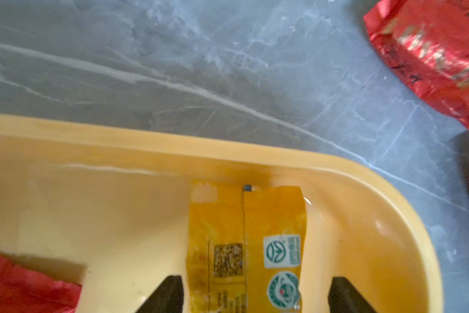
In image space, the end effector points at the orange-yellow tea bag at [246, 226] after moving up.
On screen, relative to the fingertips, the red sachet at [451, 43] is higher.
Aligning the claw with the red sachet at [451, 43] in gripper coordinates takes 4.1 inches right and 3.2 inches up.
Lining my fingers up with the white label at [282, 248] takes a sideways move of 0.5 inches right.
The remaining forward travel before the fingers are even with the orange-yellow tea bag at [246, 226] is 0.6 inches.
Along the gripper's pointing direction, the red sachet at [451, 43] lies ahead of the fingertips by 2.9 inches.
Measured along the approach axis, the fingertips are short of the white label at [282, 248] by 0.5 inches.
